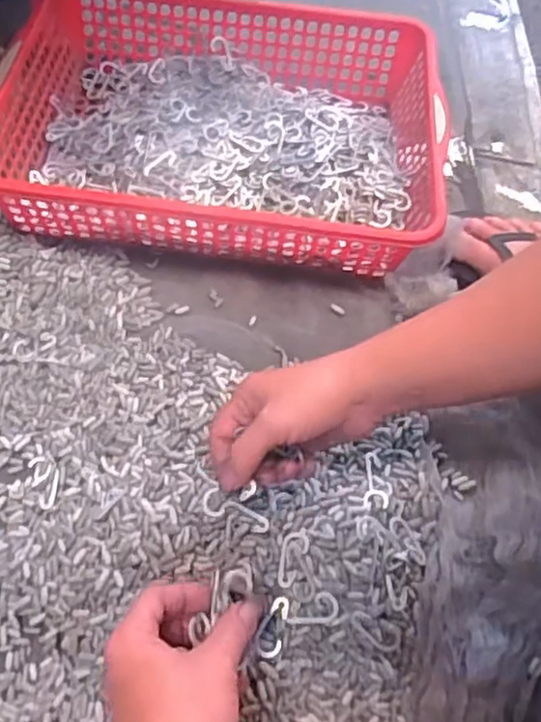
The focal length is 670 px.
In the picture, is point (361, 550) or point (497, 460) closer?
point (361, 550)

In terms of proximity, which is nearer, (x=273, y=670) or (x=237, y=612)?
(x=237, y=612)

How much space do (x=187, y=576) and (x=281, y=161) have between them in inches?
14.63

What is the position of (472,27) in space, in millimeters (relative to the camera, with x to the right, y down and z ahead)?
(272, -448, 860)

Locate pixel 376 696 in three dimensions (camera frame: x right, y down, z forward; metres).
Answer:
(0.067, 0.213, 0.461)

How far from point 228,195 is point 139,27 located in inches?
9.76

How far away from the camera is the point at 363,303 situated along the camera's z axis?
616mm

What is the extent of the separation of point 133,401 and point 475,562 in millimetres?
285

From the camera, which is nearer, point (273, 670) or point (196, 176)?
point (273, 670)

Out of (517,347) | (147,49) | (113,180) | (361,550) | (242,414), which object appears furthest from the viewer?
(147,49)

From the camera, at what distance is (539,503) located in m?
0.520

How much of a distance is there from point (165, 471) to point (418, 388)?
219mm

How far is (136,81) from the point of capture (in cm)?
70.7

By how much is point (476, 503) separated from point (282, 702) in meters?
0.202

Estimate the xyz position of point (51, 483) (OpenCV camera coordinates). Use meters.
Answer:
(-0.166, 0.091, 0.512)

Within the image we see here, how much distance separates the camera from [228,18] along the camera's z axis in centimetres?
66.5

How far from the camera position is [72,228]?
0.586m

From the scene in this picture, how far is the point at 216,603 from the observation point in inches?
16.05

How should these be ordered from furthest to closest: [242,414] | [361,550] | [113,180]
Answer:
1. [113,180]
2. [361,550]
3. [242,414]

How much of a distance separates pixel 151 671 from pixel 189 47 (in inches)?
23.88

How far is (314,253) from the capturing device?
59.6cm

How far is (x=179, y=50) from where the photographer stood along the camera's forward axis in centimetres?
69.9

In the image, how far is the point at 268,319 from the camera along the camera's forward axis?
593 mm
